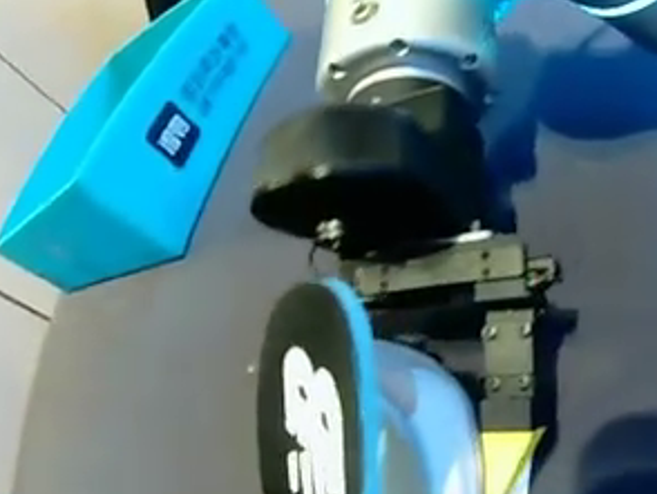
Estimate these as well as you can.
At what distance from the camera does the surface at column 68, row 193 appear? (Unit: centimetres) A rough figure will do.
38 cm
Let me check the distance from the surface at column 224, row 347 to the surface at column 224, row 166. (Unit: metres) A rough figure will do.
0.23 m
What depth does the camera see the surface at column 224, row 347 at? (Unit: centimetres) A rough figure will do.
35 cm
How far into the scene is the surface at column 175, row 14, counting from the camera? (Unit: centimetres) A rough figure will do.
62 cm
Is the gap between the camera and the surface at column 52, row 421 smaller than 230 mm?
No
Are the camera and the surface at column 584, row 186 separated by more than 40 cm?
No
